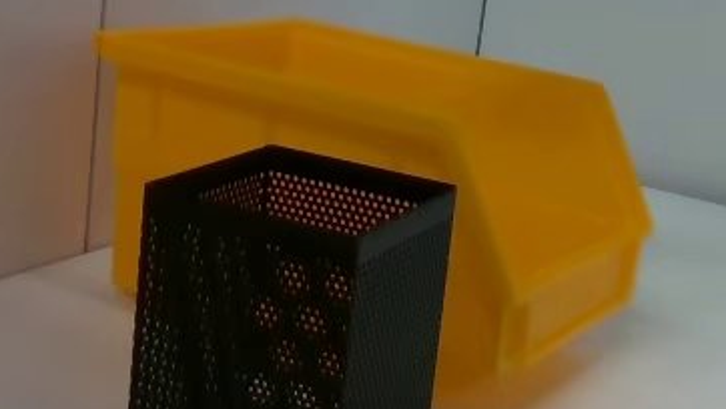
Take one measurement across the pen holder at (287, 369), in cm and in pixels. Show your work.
True size ≈ 9.6 cm
Edges: (133, 351), (434, 384)
Size in pixels = √((434 − 133)² + (384 − 351)²) = 303 px
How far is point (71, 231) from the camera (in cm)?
59.8
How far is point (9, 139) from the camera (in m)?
0.552
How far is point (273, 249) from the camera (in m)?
0.339
